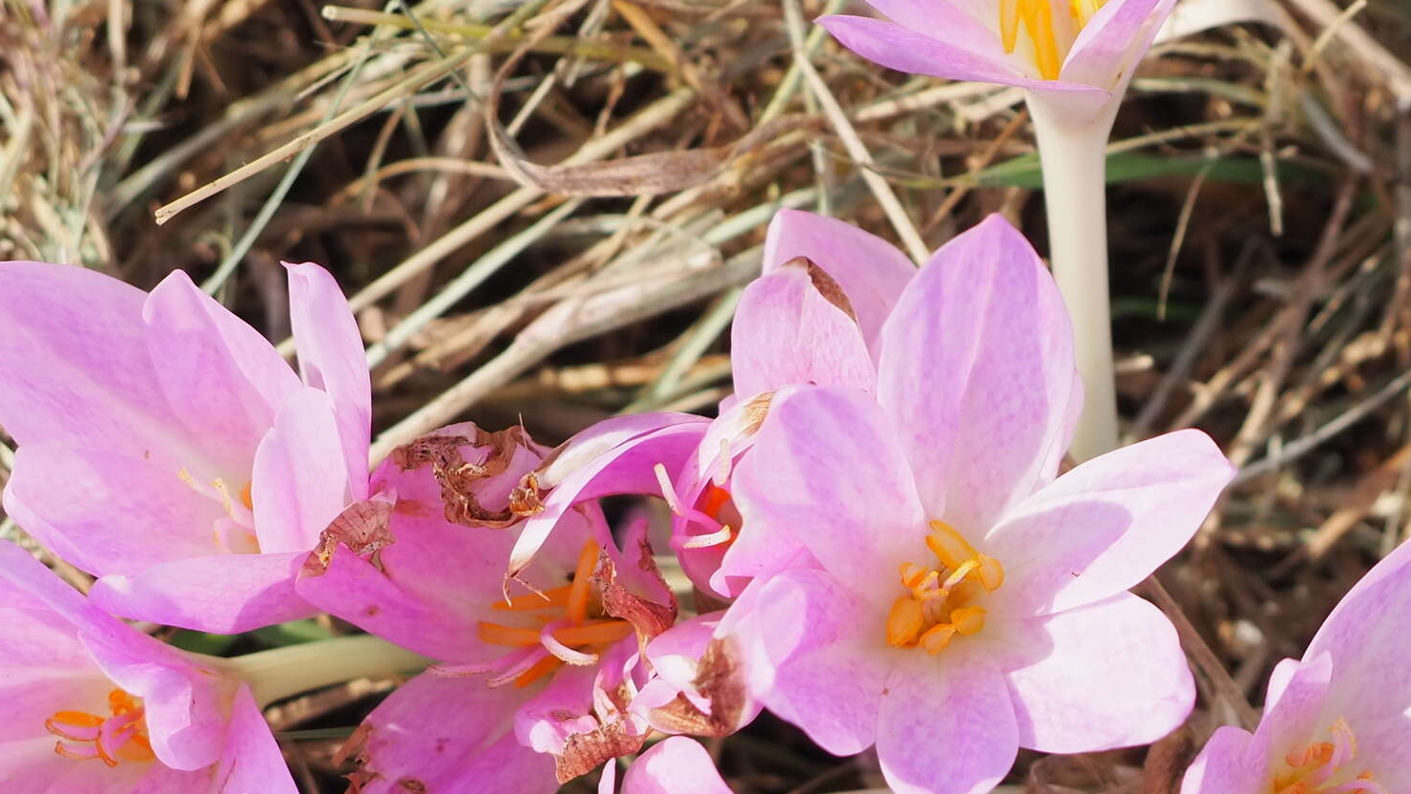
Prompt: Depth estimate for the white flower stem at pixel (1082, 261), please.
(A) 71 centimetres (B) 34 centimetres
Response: (B) 34 centimetres

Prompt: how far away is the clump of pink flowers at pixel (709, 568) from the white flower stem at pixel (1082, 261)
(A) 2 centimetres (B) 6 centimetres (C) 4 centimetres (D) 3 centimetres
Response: (B) 6 centimetres

